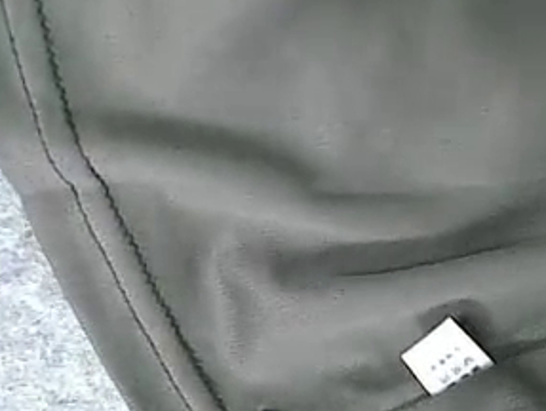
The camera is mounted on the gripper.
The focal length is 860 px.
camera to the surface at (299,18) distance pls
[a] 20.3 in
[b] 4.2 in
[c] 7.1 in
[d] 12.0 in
[c] 7.1 in
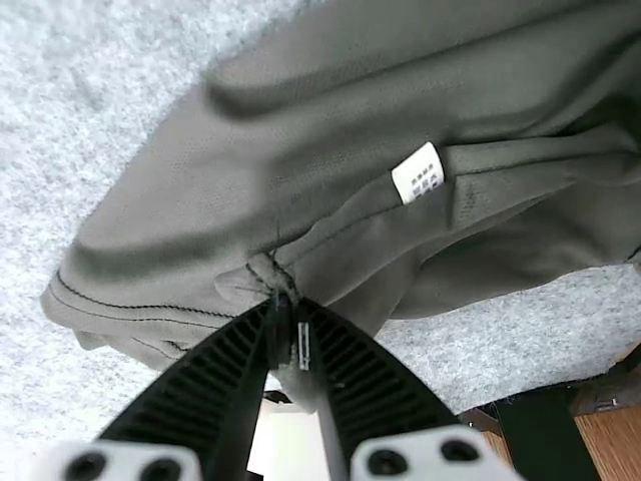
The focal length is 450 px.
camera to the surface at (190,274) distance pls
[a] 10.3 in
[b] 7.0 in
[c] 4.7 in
[b] 7.0 in
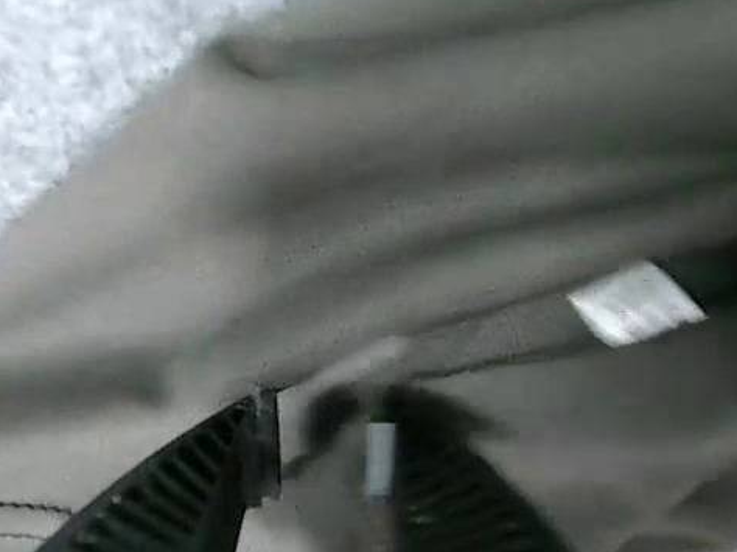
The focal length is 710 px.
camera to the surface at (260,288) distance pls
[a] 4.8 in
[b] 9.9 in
[a] 4.8 in
